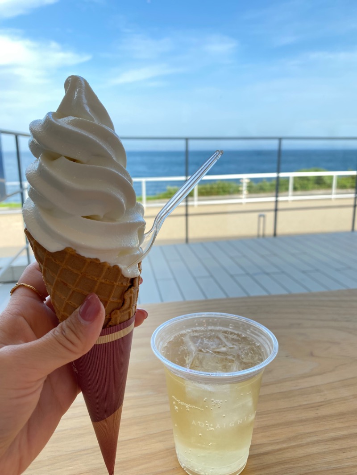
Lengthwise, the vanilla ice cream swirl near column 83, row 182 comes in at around 13.4 cm.
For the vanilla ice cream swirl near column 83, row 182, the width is 7.3 cm.
